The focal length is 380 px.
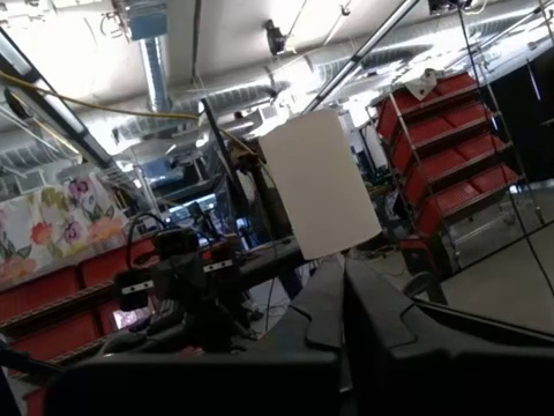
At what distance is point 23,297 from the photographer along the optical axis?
2.391m

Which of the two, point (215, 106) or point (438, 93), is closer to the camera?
point (438, 93)

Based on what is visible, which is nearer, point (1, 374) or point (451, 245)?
point (1, 374)

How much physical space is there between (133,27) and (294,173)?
2.685 meters

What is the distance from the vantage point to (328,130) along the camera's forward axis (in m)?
0.674

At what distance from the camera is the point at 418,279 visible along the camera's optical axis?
74.9 centimetres

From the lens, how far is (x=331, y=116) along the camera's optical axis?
0.685 m

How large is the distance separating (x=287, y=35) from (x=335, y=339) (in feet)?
15.706

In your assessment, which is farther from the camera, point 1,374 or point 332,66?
point 332,66

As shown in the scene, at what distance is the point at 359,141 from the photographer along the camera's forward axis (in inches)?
204.90

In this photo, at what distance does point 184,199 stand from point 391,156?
266.4 centimetres

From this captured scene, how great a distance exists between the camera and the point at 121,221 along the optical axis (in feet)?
8.150

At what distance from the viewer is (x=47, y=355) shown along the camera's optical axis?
2432mm

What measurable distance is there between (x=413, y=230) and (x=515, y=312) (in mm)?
1500

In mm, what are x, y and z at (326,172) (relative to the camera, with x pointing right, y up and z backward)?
(88, 62, -663)

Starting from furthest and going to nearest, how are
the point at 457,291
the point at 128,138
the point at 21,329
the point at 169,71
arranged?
the point at 128,138 → the point at 169,71 → the point at 457,291 → the point at 21,329

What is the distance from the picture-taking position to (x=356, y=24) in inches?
185.21

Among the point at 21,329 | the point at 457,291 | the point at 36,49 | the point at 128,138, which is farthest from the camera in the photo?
the point at 128,138

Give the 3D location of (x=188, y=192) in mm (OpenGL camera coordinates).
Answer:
(-1124, 200, -4902)

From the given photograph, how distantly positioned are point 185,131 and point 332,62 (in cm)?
219.1

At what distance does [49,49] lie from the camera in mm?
3162

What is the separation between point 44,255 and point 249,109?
11.599 ft

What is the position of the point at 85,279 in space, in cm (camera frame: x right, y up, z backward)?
(-122.8, -45.8, -248.2)
